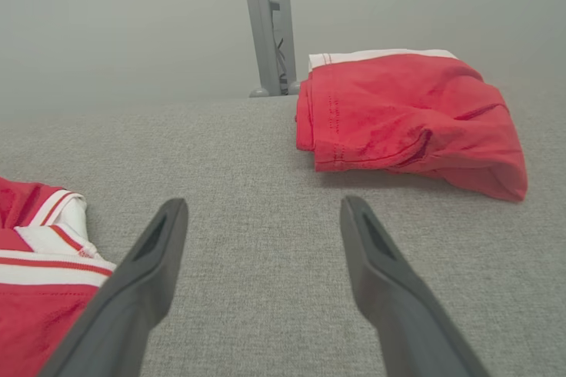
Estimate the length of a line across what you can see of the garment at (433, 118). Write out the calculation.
Real size ≈ 14.0 cm
Endpoints: (298, 98), (516, 131)
Size in pixels = √((516 - 298)² + (131 - 98)²) = 220 px
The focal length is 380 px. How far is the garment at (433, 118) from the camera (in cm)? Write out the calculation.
Distance = focal length × real size / size in pixels = 380 × 14.0 / 220 = 24.2 cm
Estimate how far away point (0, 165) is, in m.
0.347
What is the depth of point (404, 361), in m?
0.065
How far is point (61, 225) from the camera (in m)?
0.204
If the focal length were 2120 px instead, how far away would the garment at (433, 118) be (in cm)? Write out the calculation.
Distance = focal length × real size / size in pixels = 2120 × 14.0 / 220 = 134.9 cm
